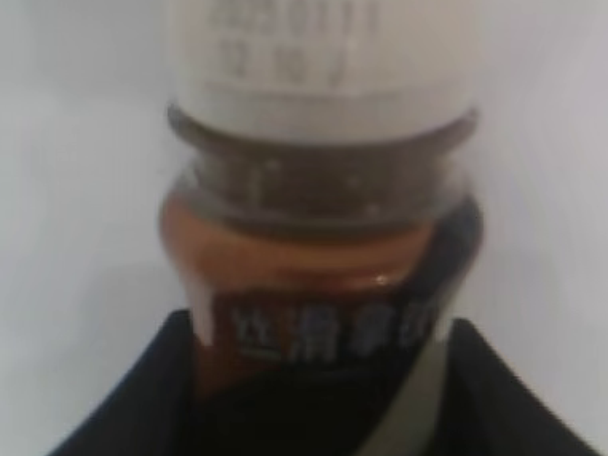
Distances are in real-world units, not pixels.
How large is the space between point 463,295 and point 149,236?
0.177 ft

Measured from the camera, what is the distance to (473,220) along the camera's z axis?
0.129 meters

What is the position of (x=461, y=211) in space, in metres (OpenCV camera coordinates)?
(0.026, -0.003, 0.128)

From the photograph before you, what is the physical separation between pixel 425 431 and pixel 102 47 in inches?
2.61

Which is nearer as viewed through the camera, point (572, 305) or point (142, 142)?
point (142, 142)

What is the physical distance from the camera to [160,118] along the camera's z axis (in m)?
0.114

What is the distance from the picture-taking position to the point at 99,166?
11.7 centimetres

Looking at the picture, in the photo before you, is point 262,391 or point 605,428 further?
point 605,428

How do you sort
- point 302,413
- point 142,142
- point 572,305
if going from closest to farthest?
1. point 302,413
2. point 142,142
3. point 572,305

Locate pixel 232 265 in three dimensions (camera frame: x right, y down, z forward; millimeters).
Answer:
(-8, 4, 83)

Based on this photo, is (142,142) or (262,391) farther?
(142,142)

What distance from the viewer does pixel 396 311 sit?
0.083 meters

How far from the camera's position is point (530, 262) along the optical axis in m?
0.134

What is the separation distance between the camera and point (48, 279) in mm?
124

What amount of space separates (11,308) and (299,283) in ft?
0.211

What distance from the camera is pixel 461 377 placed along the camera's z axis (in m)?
0.099

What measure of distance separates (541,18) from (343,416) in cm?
6.8

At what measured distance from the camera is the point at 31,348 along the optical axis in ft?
0.424

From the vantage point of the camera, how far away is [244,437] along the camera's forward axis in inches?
3.47

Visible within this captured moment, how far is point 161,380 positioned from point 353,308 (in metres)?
0.030

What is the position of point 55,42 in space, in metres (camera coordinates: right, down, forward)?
(-0.034, -0.026, 0.108)

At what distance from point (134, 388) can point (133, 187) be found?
34 millimetres

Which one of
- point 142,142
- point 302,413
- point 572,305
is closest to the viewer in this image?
point 302,413
